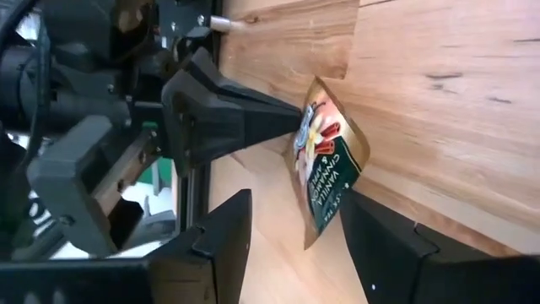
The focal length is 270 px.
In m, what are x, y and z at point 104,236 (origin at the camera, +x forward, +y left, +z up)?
(0.121, 0.076, -0.037)

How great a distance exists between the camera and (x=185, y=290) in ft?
0.15

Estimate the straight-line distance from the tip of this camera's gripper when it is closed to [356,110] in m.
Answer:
0.05

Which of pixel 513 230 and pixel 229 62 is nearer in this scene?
pixel 513 230

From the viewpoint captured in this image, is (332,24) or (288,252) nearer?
(332,24)

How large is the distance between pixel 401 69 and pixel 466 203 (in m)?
0.05

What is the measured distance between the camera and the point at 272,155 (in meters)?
0.18

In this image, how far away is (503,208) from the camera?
0.08m

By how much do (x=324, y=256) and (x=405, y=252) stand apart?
88mm

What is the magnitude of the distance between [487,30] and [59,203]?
0.16 m

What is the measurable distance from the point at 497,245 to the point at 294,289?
0.372 feet

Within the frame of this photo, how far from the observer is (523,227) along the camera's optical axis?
0.08m

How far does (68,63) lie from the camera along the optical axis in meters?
0.14

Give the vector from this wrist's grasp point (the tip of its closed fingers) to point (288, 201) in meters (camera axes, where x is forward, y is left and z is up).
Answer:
(0.059, 0.002, -0.011)

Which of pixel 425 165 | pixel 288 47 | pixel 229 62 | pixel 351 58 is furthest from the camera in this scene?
pixel 229 62

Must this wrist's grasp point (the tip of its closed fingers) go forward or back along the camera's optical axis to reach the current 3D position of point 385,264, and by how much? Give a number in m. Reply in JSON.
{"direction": "back", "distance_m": 0.037}

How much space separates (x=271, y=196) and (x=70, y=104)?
0.410 feet

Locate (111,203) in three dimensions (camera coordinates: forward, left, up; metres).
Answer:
(0.125, 0.075, -0.023)

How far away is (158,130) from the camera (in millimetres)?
150

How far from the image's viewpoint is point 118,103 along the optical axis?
5.55 inches

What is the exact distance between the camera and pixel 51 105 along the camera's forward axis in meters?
0.14

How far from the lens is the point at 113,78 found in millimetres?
140

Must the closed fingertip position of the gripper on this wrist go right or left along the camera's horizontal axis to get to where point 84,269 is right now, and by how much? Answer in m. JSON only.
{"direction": "left", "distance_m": 0.034}

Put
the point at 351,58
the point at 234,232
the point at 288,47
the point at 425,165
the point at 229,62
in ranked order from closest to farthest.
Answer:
the point at 234,232, the point at 425,165, the point at 351,58, the point at 288,47, the point at 229,62

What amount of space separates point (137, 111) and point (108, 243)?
6.5 centimetres

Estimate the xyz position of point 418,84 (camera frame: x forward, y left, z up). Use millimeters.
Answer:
(101, -54, 26)

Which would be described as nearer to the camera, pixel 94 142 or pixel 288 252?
pixel 94 142
